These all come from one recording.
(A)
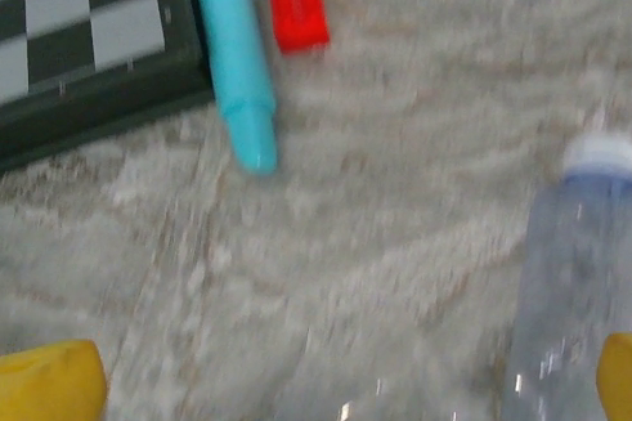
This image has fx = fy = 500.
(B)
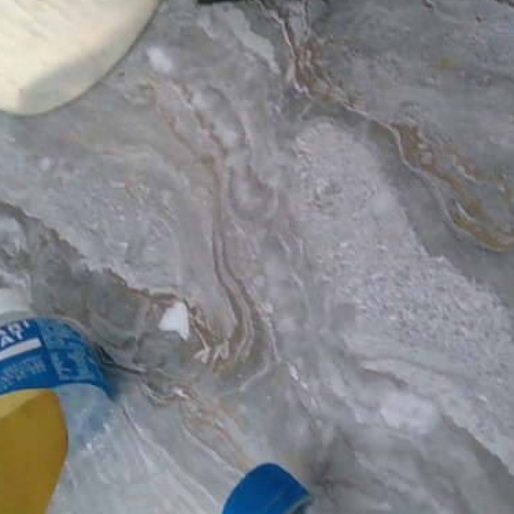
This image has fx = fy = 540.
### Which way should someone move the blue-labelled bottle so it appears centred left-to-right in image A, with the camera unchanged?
left

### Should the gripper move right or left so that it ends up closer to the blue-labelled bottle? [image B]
left

